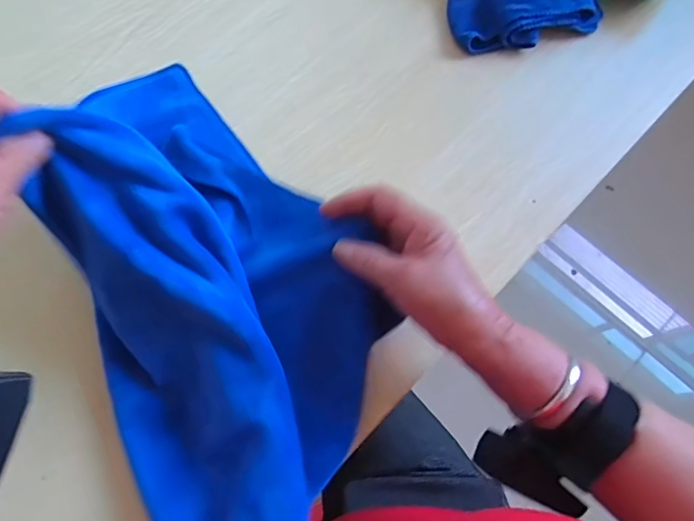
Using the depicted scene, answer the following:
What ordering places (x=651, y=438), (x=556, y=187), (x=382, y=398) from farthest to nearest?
1. (x=556, y=187)
2. (x=382, y=398)
3. (x=651, y=438)

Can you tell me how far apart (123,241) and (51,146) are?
0.242 ft

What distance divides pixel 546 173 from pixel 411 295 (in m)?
0.215

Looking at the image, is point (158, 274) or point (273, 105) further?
point (273, 105)

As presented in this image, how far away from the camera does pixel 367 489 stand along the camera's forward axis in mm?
509

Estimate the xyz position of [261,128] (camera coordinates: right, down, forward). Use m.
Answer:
(-0.079, -0.121, 0.445)

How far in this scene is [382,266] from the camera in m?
0.309

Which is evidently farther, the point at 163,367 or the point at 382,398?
the point at 382,398

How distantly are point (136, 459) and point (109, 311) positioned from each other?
0.336 ft

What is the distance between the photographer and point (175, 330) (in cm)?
31.8

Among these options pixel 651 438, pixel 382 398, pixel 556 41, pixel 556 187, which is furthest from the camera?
pixel 556 41

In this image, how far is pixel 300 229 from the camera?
35.8 cm

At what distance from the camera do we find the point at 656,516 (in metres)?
0.306

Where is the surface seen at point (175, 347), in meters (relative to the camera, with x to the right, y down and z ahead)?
(-0.116, 0.059, 0.322)

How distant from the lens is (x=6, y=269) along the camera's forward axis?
37.4cm

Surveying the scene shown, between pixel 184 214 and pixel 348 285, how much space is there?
0.120 metres

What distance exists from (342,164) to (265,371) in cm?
20.2

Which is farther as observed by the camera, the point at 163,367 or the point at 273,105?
the point at 273,105

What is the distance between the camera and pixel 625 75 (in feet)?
1.657

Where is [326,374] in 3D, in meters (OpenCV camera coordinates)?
(-0.015, 0.077, 0.334)

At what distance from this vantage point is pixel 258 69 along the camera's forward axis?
1.518 ft

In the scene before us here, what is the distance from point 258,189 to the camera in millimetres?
388

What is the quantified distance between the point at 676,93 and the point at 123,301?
51.8 centimetres
